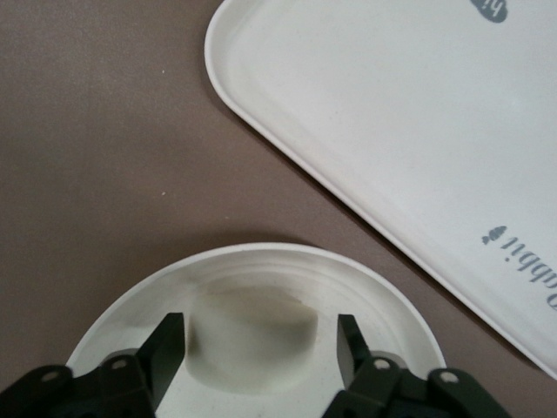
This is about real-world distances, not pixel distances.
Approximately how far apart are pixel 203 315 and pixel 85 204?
80 millimetres

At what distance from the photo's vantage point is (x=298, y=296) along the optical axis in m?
0.172

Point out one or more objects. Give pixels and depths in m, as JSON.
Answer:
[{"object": "bun", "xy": [250, 326], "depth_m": 0.155}]

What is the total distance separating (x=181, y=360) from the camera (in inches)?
5.94

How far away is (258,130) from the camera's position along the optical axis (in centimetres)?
16.7

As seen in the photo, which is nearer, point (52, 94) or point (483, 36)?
point (52, 94)

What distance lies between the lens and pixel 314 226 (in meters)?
0.182

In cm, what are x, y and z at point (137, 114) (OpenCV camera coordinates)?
(-7.1, -4.8, 16.5)

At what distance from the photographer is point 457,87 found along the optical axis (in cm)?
18.4

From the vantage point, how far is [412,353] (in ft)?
0.602

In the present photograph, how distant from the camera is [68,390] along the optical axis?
10.2 centimetres

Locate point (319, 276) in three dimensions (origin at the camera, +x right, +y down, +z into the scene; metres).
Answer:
(0.020, 0.032, 0.172)

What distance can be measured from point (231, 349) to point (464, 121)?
17.2 cm

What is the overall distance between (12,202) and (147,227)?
6.4cm

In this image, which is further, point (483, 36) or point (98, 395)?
point (483, 36)

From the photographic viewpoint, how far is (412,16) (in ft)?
0.579

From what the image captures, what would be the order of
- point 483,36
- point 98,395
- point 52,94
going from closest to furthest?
point 98,395, point 52,94, point 483,36

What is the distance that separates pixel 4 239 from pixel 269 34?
0.535 ft
